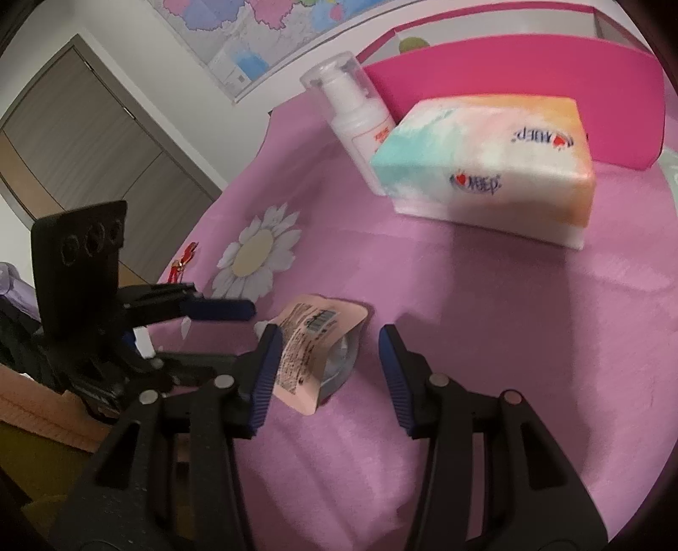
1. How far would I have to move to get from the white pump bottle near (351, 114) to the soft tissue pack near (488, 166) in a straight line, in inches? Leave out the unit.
3.9
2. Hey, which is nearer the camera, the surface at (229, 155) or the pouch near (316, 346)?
pouch near (316, 346)
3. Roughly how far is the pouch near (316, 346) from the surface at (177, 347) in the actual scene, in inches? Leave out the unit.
8.5
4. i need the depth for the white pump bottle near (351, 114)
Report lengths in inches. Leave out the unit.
6.0
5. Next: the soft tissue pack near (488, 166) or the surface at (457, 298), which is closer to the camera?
soft tissue pack near (488, 166)
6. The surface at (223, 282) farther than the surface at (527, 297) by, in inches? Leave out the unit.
6.8
